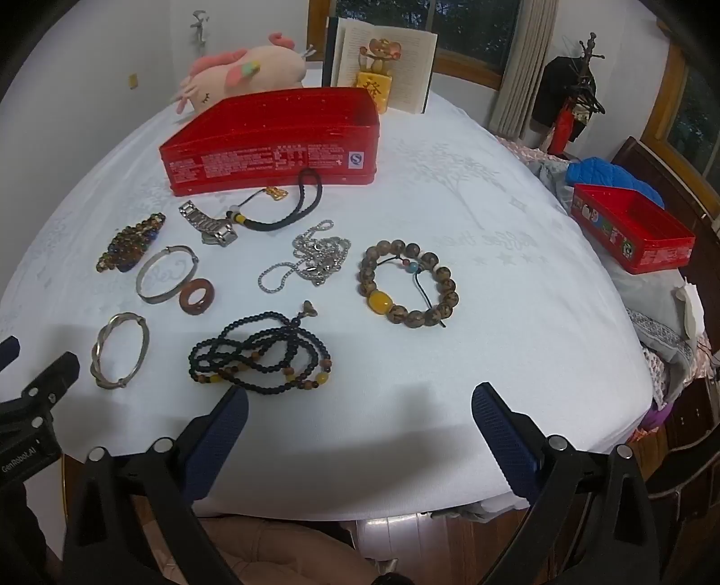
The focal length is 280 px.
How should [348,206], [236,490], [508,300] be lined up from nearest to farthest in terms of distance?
[236,490] < [508,300] < [348,206]

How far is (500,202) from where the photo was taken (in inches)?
11.37

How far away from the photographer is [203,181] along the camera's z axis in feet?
0.82

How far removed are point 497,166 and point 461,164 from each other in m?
0.08

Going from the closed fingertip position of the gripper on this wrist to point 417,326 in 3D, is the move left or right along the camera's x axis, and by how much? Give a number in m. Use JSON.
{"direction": "right", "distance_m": 0.037}

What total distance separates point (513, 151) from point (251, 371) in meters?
1.81

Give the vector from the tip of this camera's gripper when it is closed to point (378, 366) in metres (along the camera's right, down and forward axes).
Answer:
(0.010, -0.001, 0.035)

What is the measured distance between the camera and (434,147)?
365mm

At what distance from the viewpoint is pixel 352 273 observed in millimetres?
204

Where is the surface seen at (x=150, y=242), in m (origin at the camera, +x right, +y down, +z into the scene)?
(-0.210, -0.065, 0.216)

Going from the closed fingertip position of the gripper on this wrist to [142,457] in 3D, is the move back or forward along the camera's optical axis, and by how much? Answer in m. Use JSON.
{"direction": "back", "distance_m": 0.077}

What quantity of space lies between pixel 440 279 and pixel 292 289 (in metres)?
0.11

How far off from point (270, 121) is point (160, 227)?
29.0cm

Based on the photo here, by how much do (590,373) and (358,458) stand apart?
199mm

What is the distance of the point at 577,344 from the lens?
0.595 feet

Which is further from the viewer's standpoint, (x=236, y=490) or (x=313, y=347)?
(x=313, y=347)

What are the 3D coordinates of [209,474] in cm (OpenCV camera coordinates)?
(-4.8, 5.3, 6.7)

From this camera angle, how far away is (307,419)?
14.3 centimetres

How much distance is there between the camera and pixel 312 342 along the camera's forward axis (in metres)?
0.17

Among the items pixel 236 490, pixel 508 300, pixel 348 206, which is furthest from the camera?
pixel 348 206

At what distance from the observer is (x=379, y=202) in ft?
0.85

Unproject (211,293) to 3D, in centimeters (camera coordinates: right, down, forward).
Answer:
(-10.7, -1.0, 18.1)

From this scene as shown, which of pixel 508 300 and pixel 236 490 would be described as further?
pixel 508 300

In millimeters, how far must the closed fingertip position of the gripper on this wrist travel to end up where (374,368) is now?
35

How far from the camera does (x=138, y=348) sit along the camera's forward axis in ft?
0.51

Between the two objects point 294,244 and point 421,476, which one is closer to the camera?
point 421,476

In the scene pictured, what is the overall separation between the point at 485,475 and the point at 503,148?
1.808 feet
